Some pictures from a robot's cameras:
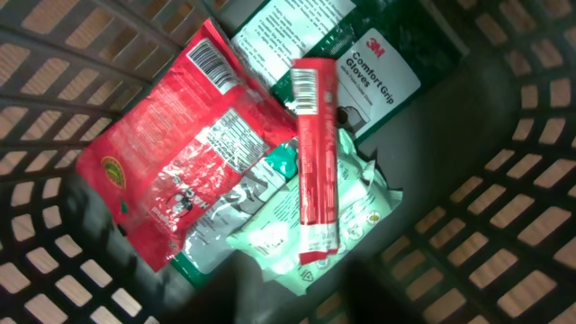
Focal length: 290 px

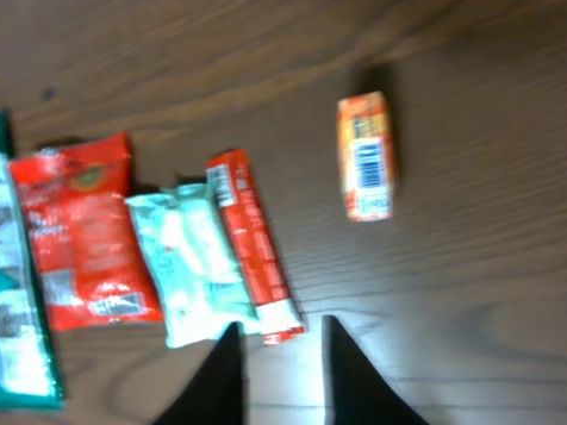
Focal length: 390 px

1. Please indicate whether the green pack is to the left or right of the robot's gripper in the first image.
right
